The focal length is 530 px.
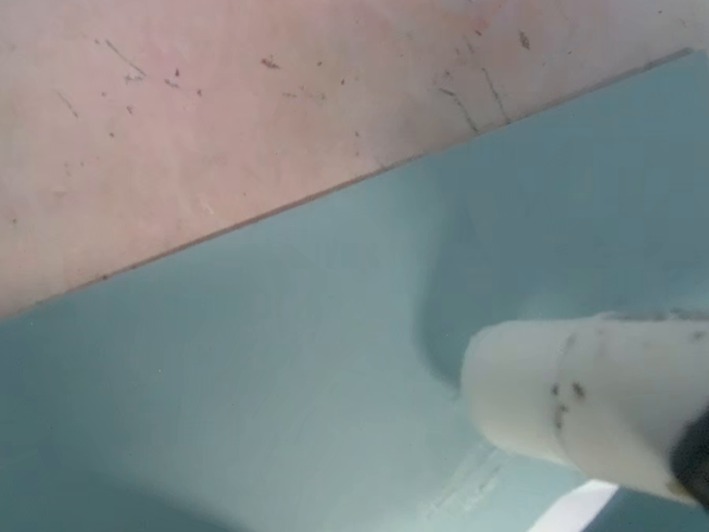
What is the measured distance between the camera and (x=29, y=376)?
77mm

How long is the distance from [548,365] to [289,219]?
0.170ft

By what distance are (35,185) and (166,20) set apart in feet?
0.12

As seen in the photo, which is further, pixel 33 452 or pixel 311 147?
pixel 311 147

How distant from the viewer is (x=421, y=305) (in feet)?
0.39

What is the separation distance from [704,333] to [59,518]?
96 millimetres

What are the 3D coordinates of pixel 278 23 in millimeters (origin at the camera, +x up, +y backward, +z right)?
(45, -110, -17)

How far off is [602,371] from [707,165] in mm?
132

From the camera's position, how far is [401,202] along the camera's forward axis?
0.393 ft

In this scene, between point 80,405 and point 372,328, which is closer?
point 80,405

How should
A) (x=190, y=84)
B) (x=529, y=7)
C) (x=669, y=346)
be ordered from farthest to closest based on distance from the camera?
(x=529, y=7) → (x=190, y=84) → (x=669, y=346)

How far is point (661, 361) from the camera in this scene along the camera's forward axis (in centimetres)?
7.5

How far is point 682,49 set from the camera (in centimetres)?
18.5

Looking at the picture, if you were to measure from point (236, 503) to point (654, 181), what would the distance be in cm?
14.4

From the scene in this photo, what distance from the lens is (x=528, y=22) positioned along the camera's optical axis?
0.15 meters

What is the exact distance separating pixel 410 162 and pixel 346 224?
0.02 m

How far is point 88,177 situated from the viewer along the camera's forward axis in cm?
8.6

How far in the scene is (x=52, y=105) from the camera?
0.277 ft

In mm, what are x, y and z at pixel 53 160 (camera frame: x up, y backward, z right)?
(16, -83, -51)

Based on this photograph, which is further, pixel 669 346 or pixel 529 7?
pixel 529 7

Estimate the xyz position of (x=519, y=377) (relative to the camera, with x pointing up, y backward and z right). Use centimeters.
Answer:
(-1.8, -9.3, 2.6)

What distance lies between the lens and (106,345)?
84 mm

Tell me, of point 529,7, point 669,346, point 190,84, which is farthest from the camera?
point 529,7
